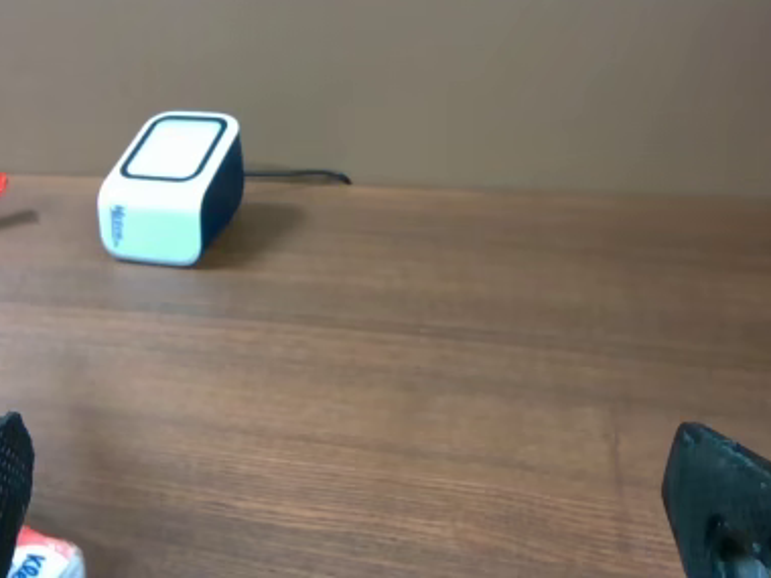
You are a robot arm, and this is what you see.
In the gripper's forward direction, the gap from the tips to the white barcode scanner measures 39.1 centimetres.
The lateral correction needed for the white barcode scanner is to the left.
